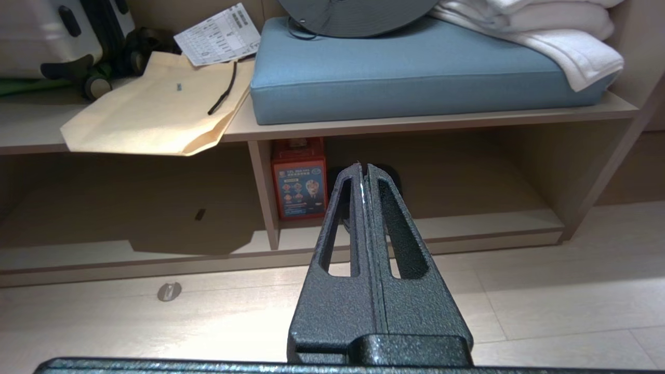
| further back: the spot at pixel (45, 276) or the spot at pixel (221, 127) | the spot at pixel (45, 276) |
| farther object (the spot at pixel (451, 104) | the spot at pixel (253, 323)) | the spot at pixel (253, 323) |
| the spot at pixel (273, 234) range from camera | 33in |
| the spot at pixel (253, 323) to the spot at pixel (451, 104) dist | 26in |
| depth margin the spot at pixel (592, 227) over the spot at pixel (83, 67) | 12in |
